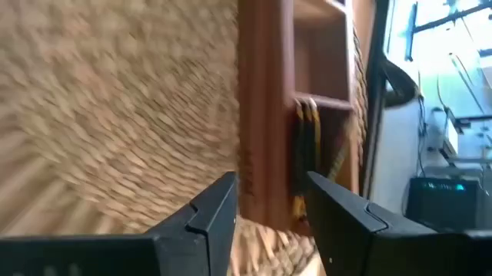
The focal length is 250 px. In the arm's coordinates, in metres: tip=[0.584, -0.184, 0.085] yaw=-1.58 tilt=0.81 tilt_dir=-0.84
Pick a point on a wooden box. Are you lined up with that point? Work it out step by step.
Wooden box: pixel (296, 100)
Going straight down, the gripper lands at: (200, 180)
Gap right in the picture ≈ 0.039 m
Gap up in the picture ≈ 0.049 m
Picture right, in the arm's axes = (cos(yaw), sin(yaw)) = (cos(-1.58), sin(-1.58)) = (-0.009, -1.000)
Picture up, in the arm's axes = (-sin(yaw), cos(yaw)) = (1.000, -0.009)
Move = gap right × picture right + gap up × picture up = 0.039 × (-0.009, -1.000) + 0.049 × (1.000, -0.009) = (0.049, -0.039) m
Target = tip + move = (0.584, -0.184) + (0.049, -0.039) = (0.633, -0.223) m
Distance to move = √(0.049² + (-0.039)²) = 0.063 m
Lined up (within 0.02 m)? 0.063 ≥ 0.02, so no
